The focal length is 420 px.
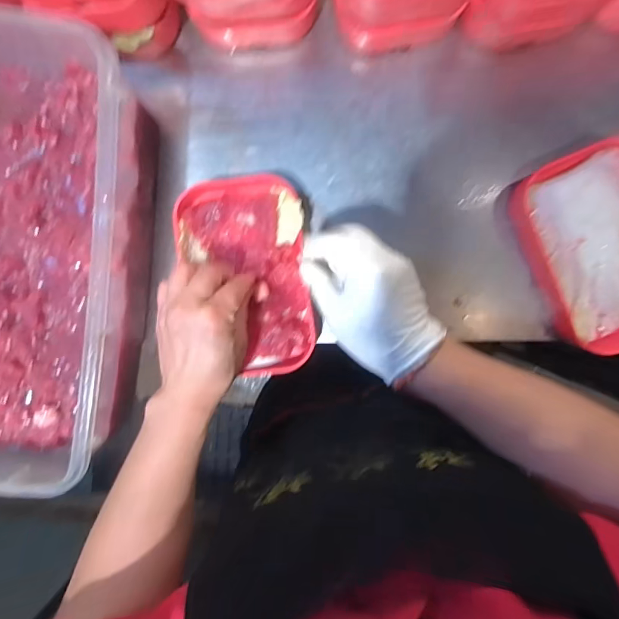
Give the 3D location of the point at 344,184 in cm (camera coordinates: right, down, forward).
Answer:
(3.6, -12.8, 43.0)

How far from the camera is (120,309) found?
0.38 metres

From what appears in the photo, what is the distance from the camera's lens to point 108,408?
38.1 cm

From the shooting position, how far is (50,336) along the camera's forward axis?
38.4 centimetres

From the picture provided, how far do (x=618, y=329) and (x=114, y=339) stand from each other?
0.48 meters

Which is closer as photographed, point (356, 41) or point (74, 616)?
point (74, 616)

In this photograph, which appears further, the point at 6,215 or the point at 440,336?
the point at 6,215

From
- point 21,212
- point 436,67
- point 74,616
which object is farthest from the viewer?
point 436,67

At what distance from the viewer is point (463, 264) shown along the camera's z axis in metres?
0.44

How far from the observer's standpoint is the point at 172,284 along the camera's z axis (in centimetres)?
35.1

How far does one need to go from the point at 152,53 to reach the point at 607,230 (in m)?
0.47

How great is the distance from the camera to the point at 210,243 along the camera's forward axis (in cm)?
42.0

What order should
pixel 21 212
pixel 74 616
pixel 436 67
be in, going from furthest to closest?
pixel 436 67, pixel 21 212, pixel 74 616

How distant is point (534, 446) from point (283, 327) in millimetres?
226

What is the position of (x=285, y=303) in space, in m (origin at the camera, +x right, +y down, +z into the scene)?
(-0.024, -0.006, 0.420)

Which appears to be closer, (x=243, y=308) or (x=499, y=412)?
(x=499, y=412)

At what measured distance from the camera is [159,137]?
1.415 ft

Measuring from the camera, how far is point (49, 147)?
383 mm

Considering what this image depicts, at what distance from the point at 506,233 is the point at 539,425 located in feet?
0.71

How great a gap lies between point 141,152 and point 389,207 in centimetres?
24.5

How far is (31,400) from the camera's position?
0.39 meters

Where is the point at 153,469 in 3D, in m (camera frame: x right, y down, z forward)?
(-0.119, 0.122, 0.320)

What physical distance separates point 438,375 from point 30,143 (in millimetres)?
412
